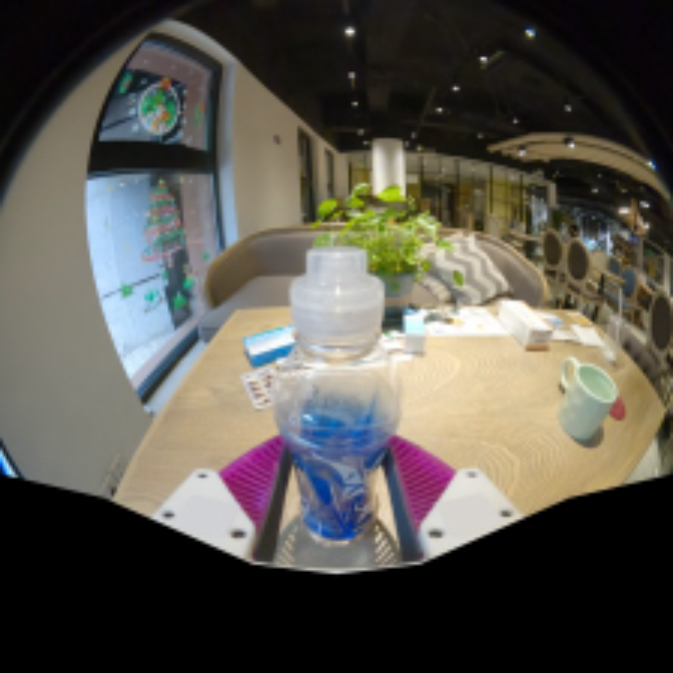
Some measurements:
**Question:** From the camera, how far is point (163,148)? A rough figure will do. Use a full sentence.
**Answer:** The camera is separated from point (163,148) by 80 centimeters.

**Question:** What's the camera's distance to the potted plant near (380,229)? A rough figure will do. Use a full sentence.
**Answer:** The estimated depth of the potted plant near (380,229) from the camera is 47 centimeters.

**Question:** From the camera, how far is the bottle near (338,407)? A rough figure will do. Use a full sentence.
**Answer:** The distance between the camera and the bottle near (338,407) comes out to 10 centimeters.

